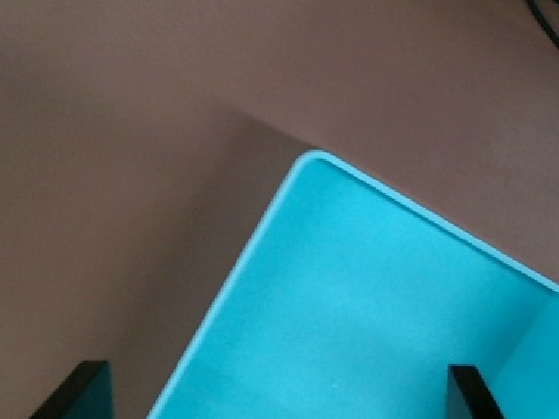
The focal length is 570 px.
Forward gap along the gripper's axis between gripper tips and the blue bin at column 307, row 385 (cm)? 26.8 cm
